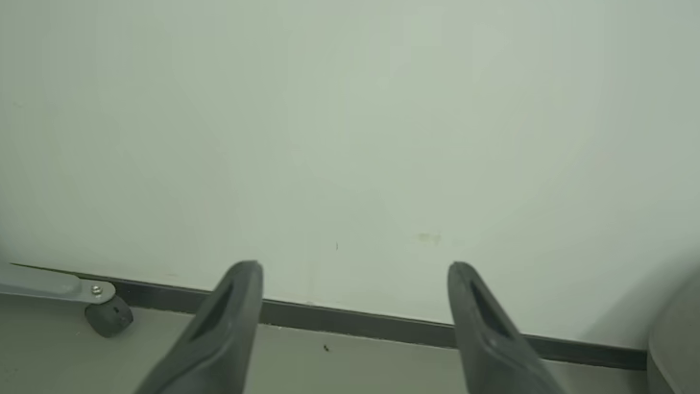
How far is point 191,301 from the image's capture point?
67.9 centimetres

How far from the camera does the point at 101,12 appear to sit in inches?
19.87

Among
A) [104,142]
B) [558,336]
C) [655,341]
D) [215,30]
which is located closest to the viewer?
[215,30]

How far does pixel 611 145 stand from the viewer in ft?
1.88

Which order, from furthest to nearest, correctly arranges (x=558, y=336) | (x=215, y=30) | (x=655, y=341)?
(x=558, y=336)
(x=655, y=341)
(x=215, y=30)

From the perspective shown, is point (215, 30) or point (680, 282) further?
point (680, 282)

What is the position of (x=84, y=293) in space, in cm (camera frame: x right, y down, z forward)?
(-36.1, 13.1, 61.7)

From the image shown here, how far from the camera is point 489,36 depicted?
51.7 cm

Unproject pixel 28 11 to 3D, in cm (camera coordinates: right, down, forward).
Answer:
(-33.6, -19.5, 50.3)

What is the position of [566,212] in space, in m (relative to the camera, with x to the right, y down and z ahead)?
(0.289, 0.022, 0.615)

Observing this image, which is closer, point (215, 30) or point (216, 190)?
point (215, 30)

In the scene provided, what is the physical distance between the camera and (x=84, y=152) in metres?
0.58

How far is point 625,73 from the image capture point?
53.1 cm

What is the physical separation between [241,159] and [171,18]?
0.17 meters

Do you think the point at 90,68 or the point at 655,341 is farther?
the point at 655,341

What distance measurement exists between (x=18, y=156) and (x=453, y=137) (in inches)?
21.09

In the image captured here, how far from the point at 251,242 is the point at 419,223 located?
0.23 metres

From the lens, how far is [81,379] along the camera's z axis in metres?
0.56

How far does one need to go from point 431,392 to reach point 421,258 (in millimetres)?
198

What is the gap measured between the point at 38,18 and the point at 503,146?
21.06 inches

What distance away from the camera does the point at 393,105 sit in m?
0.55

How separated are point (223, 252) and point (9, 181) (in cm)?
28.4

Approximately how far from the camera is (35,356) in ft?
1.90
